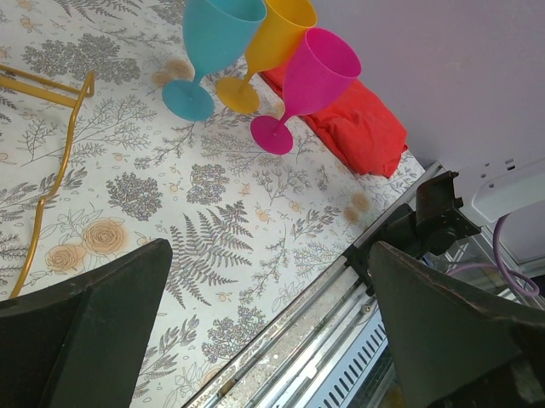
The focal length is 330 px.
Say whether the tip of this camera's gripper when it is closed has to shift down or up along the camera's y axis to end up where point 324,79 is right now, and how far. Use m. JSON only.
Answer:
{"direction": "up", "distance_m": 0.171}

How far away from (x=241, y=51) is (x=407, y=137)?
0.514 meters

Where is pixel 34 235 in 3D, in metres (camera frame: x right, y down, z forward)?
(-0.227, 0.026, 0.309)

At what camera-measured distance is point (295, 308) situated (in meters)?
0.408

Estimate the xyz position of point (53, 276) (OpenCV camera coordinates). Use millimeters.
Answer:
(-206, 63, 304)

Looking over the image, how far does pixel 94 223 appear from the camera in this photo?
0.342 metres

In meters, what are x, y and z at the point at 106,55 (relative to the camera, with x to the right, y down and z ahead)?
(-0.228, -0.208, 0.444)

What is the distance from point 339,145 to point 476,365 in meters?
0.526

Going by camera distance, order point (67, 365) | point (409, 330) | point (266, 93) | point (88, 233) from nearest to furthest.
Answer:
point (67, 365), point (409, 330), point (88, 233), point (266, 93)

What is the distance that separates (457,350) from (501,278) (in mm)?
732

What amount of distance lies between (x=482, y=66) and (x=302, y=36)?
0.418 m

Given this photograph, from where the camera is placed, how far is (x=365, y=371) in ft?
1.361

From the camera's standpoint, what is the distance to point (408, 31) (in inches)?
26.31

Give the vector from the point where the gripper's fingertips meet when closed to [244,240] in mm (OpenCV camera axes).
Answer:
(-34, 21, 269)

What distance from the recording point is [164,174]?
0.406 m

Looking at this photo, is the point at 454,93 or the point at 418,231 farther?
the point at 454,93

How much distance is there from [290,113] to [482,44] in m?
0.418

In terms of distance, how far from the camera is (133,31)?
0.486 metres

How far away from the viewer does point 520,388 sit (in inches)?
2.44

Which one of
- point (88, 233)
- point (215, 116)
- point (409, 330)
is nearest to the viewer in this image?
point (409, 330)

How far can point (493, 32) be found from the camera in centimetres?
58.3

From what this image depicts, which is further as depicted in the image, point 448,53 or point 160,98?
point 448,53

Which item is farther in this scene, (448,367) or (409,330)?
(409,330)

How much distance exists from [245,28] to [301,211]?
248 mm

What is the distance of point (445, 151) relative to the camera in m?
0.726

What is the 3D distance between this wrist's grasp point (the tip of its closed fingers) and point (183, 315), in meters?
0.233

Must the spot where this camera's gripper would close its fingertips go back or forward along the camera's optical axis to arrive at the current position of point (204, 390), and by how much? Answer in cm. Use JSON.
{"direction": "forward", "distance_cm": 17.2}
